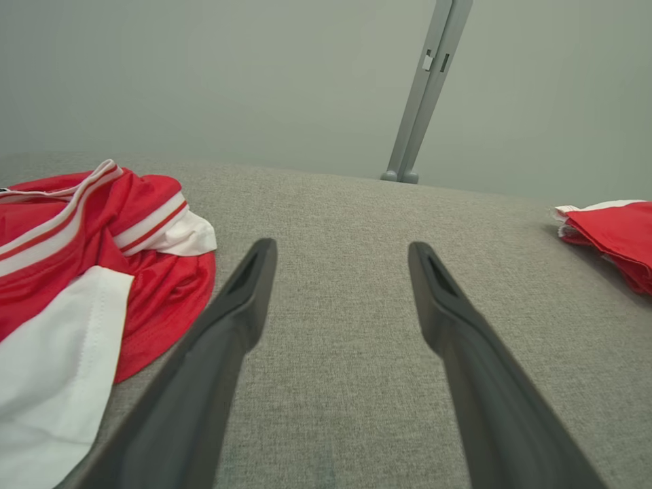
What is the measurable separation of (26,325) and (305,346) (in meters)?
0.14

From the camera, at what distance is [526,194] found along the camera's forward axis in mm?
838

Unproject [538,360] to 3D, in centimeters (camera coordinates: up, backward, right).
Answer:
(-8.0, -22.2, 14.7)

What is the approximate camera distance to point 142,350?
0.18m

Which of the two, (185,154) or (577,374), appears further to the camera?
(185,154)

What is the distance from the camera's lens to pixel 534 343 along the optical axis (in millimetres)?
232

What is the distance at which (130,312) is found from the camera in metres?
0.18

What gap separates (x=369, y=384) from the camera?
0.627 ft

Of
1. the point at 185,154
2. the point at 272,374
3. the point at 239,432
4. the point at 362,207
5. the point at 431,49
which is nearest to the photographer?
the point at 239,432

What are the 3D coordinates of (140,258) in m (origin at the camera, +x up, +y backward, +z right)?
(-0.009, -0.216, -0.121)

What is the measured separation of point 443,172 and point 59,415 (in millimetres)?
786

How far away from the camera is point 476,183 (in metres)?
0.80

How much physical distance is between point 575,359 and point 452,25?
0.60 metres

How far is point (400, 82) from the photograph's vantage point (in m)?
0.63

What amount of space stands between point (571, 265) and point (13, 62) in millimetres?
872

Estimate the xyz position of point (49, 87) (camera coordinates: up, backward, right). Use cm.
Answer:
(27.8, -56.3, -49.0)

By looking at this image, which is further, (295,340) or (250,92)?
(250,92)

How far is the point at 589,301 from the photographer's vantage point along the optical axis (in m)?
0.28

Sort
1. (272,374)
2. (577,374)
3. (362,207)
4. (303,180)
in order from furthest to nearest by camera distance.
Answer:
(303,180)
(362,207)
(577,374)
(272,374)

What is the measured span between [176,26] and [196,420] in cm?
65.5

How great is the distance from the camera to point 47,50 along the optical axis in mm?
528

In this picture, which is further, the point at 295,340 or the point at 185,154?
the point at 185,154

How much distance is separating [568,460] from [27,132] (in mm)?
855
